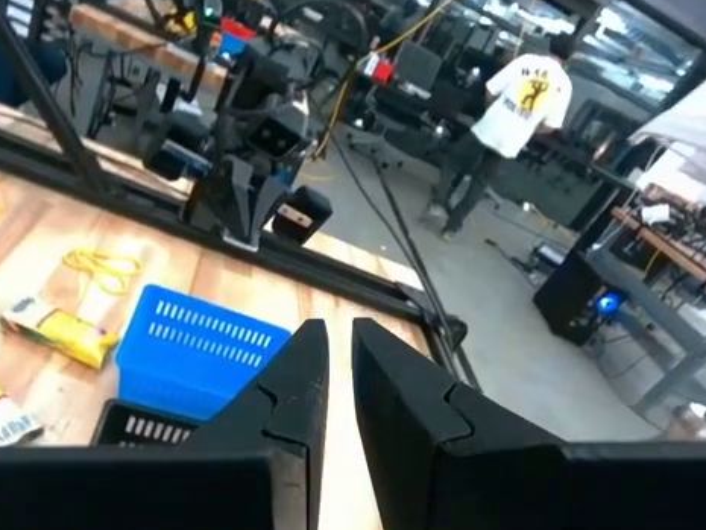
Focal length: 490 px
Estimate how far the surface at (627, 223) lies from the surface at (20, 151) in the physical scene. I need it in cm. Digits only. 375.2
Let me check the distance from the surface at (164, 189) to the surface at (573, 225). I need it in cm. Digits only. 460.1
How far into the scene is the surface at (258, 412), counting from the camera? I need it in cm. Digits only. 6.6
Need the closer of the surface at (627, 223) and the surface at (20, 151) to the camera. surface at (20, 151)
